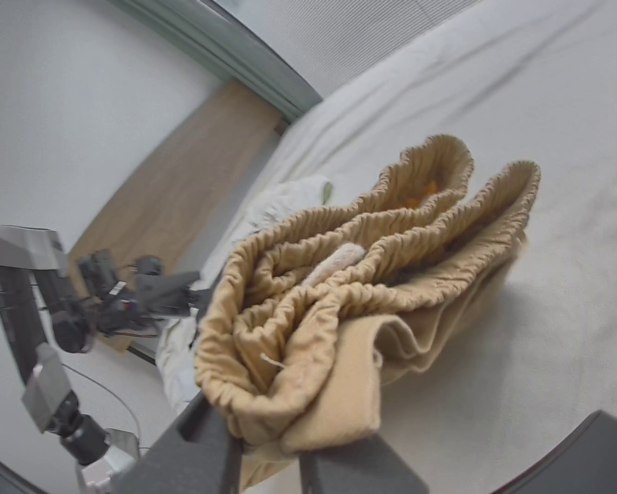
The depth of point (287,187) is 62.0 cm.
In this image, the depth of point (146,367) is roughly 81.3 cm.
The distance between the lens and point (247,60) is 101.4 cm.
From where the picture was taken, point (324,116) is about 92.8 cm away.
